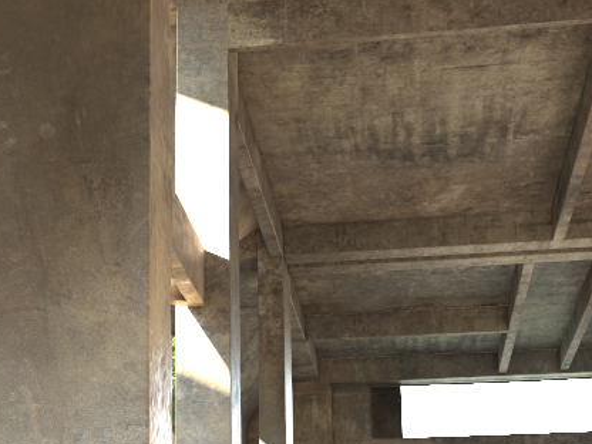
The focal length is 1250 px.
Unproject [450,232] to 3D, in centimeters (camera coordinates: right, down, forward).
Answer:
(261, 21, 2159)

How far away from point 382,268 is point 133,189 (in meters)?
15.8

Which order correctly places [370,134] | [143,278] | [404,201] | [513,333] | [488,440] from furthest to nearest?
1. [488,440]
2. [513,333]
3. [404,201]
4. [370,134]
5. [143,278]

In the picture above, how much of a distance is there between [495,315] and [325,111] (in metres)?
10.1

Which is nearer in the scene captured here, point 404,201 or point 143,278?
point 143,278

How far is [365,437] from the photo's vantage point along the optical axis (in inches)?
1180

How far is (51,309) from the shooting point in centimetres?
668

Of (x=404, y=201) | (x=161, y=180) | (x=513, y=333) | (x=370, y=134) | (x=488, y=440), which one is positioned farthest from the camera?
(x=488, y=440)

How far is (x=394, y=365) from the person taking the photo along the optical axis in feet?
99.1

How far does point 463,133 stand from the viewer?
1862 centimetres

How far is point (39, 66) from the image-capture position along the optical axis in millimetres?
7202

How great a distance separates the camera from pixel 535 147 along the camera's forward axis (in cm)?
1916

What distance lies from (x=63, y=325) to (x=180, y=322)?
7.19 m

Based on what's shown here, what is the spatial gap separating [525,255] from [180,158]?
9.30m

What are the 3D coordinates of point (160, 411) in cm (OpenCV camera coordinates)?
(-74, 103, 671)

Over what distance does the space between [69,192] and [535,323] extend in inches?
872

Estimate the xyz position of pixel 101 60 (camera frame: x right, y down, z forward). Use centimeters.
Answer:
(-109, -89, 717)

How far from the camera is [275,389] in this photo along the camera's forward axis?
68.6ft

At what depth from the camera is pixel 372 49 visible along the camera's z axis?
16.3 m

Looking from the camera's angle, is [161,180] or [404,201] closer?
[161,180]

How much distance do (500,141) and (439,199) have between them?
90.6 inches

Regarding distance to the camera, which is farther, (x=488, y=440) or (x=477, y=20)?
(x=488, y=440)

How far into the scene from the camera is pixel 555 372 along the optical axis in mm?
29759
